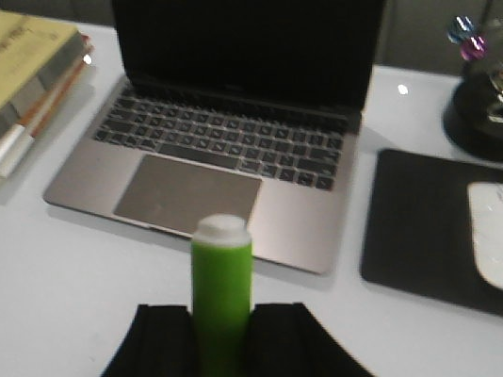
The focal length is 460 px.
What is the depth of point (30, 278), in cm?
44.5
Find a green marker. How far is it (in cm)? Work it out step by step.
Pixel: (221, 242)
Edges: (196, 333), (244, 333)
Size in pixels = 244 - 196 = 48 px
True size ≈ 1.2 cm
Depth = focal length * true size / size in pixels = 460 * 1.2 / 48 = 11.5 cm
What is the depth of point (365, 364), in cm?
37.6
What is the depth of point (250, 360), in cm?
10.7
